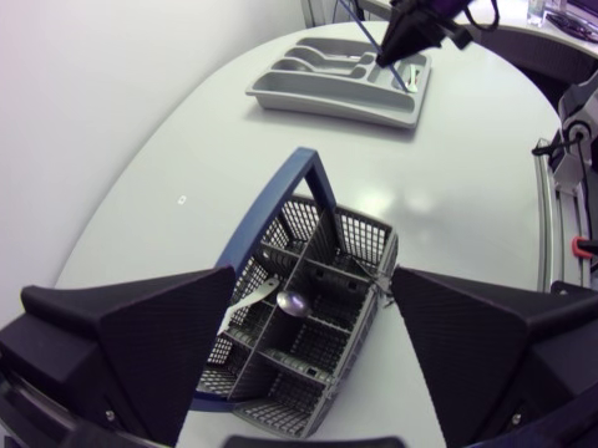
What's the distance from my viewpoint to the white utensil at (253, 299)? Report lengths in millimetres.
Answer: ~295 mm
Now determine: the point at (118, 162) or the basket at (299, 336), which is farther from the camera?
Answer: the point at (118, 162)
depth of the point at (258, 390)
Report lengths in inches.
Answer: ~10.6 in
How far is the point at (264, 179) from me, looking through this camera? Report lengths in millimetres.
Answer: ~485 mm
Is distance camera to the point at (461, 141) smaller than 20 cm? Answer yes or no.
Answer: no
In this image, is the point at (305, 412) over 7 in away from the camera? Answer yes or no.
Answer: yes
